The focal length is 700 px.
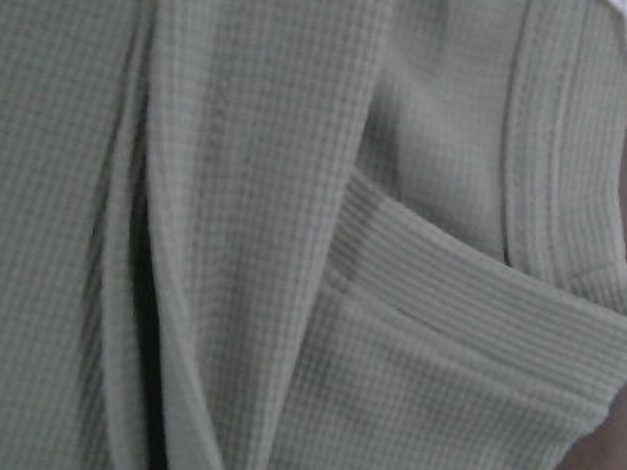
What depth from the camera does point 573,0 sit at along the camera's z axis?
0.464 ft

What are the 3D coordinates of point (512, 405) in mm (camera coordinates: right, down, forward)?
(40, 35, 139)

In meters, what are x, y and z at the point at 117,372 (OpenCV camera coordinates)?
(-0.036, 0.025, 0.128)

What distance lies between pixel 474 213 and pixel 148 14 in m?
0.072

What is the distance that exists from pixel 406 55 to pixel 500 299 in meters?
0.052

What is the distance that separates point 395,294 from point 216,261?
0.117ft

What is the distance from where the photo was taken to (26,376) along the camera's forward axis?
13.0 cm

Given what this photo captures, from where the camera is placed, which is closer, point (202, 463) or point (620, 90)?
point (202, 463)

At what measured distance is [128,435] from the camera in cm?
12.8

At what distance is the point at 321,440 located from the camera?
0.140 meters

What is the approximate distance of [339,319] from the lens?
13.7 cm

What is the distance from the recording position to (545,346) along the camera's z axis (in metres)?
0.139

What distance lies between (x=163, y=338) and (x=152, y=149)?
3.4cm

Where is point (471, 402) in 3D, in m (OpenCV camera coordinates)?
(0.032, 0.034, 0.139)

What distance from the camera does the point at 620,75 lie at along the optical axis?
0.145 metres

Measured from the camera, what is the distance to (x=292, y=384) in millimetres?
138

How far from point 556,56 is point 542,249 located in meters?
0.039

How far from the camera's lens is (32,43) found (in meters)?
0.127
